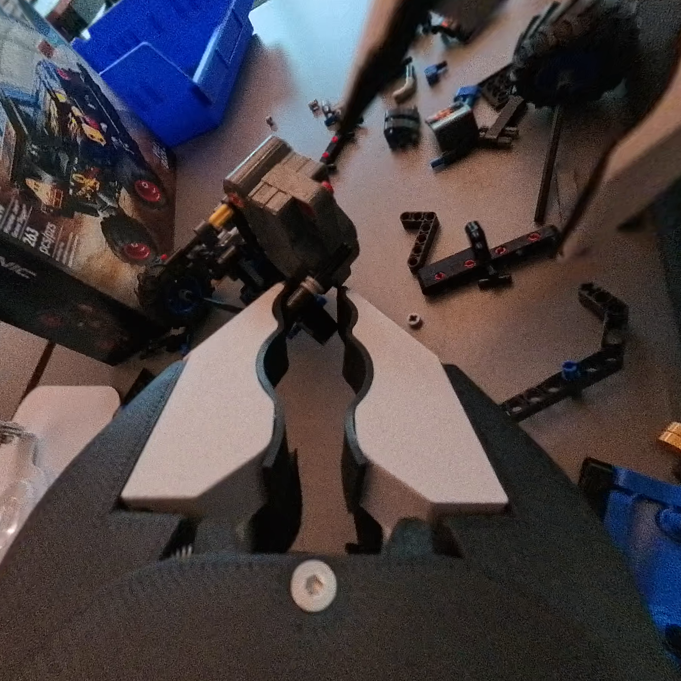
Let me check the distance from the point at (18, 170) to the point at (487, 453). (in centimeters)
Looks like 31.1 cm.
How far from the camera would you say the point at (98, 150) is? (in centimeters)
It's 30.2 cm away.
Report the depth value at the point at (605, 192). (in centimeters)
About 8.7 cm from the camera.
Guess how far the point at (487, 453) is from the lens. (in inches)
Roughly 2.9 in from the viewpoint.
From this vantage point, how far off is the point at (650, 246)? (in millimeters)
176 mm from the camera.
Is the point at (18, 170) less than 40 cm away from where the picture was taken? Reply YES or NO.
YES.
